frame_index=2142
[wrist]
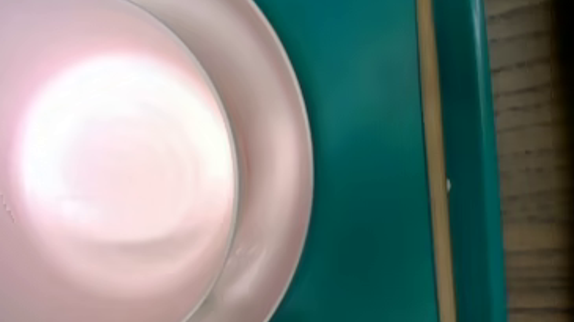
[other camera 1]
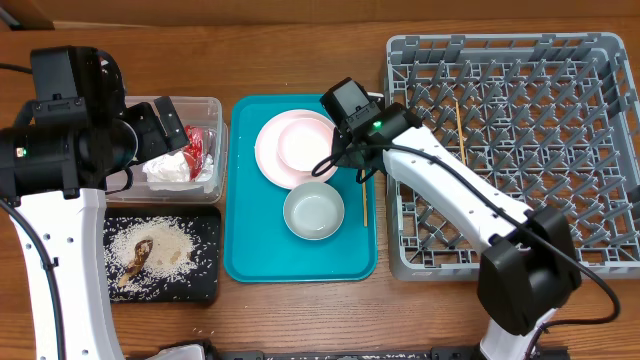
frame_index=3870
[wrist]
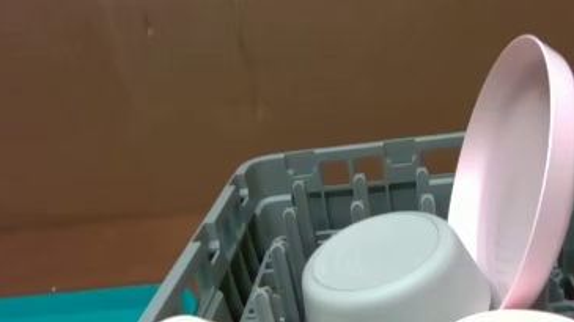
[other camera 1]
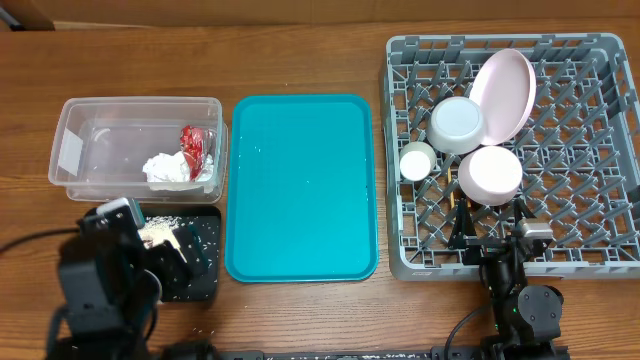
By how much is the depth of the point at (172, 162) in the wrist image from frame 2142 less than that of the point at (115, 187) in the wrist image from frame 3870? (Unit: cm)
47.4
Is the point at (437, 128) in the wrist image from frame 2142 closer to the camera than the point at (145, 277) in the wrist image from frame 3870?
yes
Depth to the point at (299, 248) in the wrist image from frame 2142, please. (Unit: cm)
17.6
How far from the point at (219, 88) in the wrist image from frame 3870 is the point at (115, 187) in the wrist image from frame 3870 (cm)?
19.7
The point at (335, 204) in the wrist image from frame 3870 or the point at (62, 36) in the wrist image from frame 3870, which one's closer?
point at (335, 204) in the wrist image from frame 3870
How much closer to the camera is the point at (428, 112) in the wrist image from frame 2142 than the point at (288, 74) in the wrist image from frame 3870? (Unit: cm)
40.0
